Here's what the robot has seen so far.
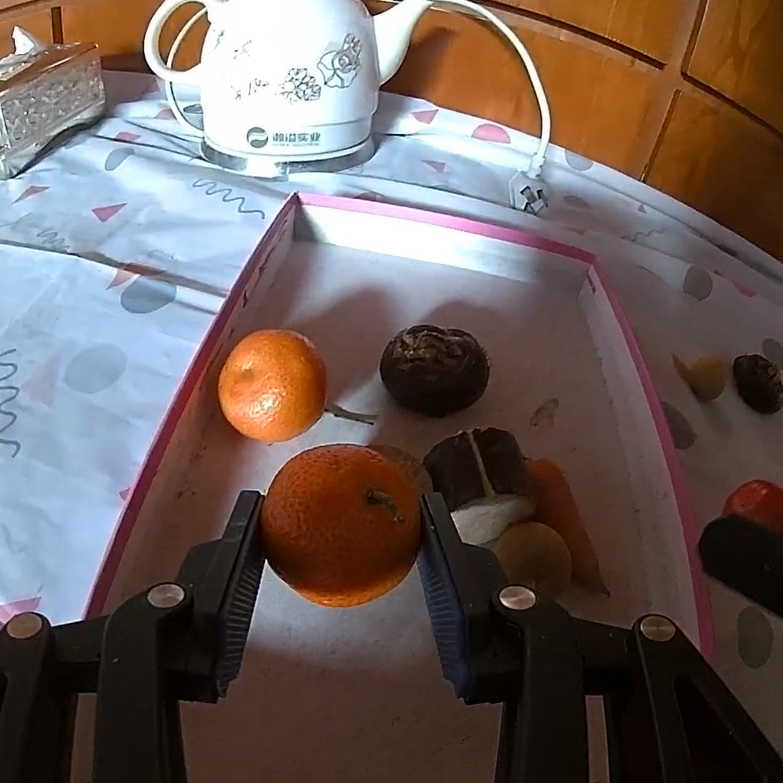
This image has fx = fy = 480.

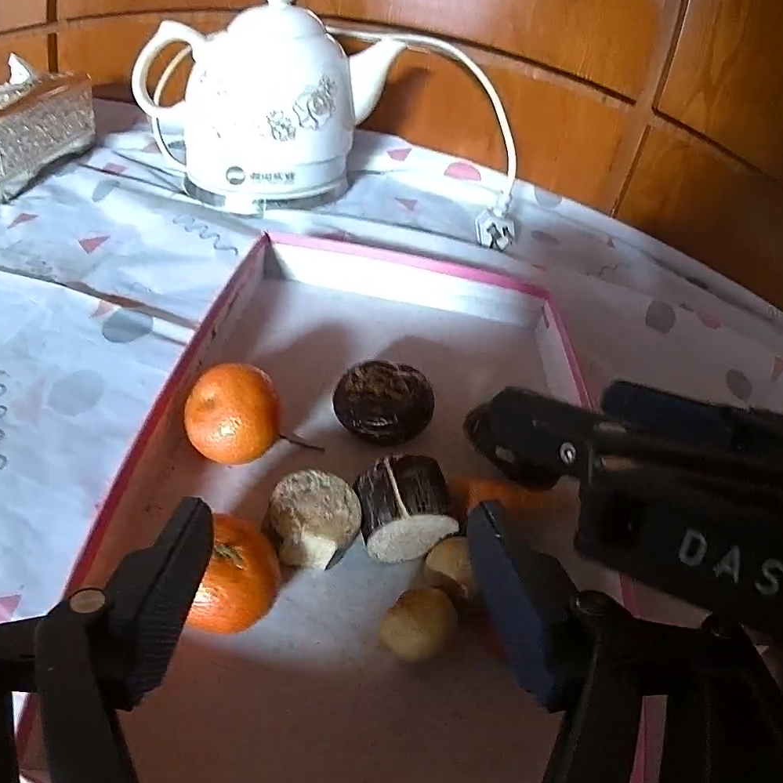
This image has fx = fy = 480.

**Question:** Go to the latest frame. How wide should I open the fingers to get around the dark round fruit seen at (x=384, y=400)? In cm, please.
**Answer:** about 4.5 cm

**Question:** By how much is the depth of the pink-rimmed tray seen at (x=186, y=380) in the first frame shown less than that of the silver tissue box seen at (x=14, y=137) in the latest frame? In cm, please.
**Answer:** 18.6 cm

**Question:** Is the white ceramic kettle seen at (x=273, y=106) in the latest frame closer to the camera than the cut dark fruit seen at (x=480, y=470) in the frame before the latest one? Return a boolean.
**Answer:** false

